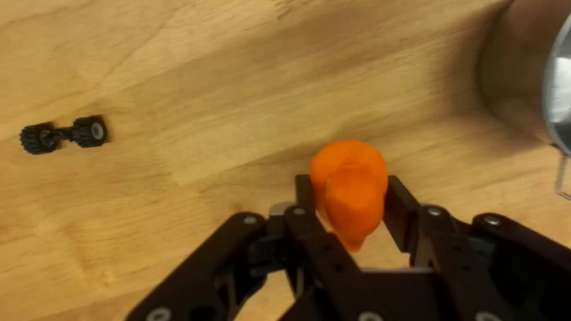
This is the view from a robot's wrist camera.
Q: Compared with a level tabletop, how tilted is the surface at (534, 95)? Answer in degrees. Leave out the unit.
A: 86
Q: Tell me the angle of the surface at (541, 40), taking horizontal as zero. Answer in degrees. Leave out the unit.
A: 82
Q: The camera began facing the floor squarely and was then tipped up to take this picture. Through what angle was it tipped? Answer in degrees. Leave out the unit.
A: 22
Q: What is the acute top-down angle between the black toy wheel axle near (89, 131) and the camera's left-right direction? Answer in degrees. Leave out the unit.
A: 8
